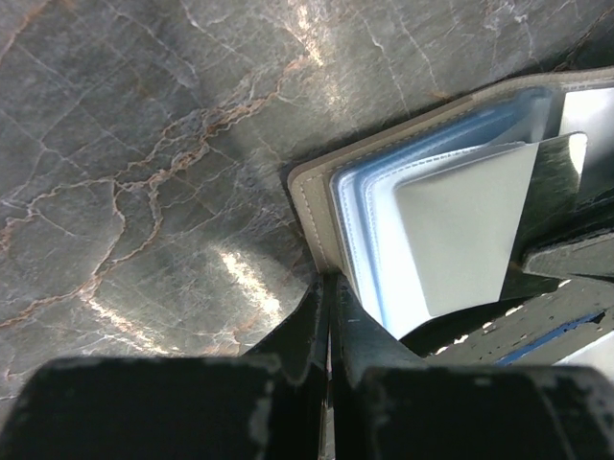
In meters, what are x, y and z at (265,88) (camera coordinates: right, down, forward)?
(-0.010, -0.033, 0.099)

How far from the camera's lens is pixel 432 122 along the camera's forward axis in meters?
0.116

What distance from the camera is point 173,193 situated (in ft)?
0.357

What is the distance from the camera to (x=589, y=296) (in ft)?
0.792

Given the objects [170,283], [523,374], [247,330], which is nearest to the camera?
[523,374]

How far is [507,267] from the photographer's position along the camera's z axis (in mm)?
153

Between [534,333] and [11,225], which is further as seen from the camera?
[534,333]

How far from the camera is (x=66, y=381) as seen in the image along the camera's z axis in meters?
0.034

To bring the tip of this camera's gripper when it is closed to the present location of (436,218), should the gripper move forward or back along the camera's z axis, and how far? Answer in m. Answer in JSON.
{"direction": "back", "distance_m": 0.018}

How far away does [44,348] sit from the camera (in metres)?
0.129

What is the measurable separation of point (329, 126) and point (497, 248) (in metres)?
0.079

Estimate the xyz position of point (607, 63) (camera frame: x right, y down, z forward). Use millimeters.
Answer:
(98, -54, 127)

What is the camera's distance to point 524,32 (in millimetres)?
110

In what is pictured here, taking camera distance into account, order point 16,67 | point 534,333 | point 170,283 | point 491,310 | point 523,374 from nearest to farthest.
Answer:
point 523,374, point 16,67, point 170,283, point 491,310, point 534,333

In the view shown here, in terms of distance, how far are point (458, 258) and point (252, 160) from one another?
0.270ft

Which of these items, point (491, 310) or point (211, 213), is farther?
point (491, 310)

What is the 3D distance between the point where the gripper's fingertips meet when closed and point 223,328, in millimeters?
41

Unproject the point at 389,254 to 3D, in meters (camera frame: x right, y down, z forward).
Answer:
(0.028, 0.008, 0.137)

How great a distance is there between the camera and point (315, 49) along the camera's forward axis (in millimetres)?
96

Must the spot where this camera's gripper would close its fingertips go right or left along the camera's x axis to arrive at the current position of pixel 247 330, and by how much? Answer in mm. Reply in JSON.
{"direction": "left", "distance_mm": 30}

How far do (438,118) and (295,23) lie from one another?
49mm

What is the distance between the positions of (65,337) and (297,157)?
0.088m

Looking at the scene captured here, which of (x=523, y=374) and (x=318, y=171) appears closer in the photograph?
(x=523, y=374)

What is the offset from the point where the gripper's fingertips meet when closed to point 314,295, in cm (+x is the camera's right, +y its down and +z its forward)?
(-0.6, 0.0, -2.7)

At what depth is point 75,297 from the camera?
0.395 ft

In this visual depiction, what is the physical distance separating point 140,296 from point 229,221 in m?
0.037
